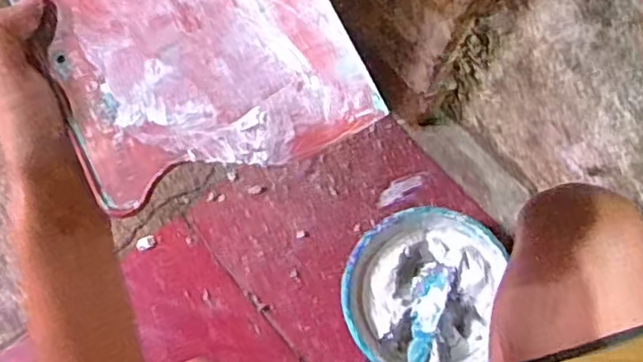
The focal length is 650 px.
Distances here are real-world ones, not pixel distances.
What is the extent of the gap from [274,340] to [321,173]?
8.79 inches

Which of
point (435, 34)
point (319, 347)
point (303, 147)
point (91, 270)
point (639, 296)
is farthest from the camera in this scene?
point (319, 347)

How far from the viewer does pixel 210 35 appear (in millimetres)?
320

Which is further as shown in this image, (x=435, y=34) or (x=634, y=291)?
(x=435, y=34)

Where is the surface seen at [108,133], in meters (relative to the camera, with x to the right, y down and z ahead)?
(-0.105, -0.023, 0.324)

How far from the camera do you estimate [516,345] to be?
0.541m

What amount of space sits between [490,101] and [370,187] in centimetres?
19.8

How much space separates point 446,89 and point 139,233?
1.419ft

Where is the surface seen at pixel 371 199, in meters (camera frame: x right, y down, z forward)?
(0.066, 0.025, 0.854)

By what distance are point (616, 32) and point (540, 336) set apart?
0.251 m

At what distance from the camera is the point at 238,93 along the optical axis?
1.027 ft

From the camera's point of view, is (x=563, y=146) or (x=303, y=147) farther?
(x=563, y=146)

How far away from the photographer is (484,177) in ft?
2.796

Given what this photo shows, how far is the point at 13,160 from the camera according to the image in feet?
1.047

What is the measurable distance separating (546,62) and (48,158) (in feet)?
1.510

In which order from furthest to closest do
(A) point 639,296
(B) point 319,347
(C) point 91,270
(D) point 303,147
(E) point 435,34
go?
(B) point 319,347
(E) point 435,34
(A) point 639,296
(C) point 91,270
(D) point 303,147

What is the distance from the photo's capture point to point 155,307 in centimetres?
81.0

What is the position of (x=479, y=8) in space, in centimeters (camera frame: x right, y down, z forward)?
(15.3, -16.7, 62.5)

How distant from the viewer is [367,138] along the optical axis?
0.873 m

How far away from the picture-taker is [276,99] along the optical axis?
309mm

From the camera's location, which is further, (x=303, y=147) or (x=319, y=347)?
(x=319, y=347)

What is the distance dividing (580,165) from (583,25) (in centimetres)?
19.4

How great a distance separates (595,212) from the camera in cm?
50.3
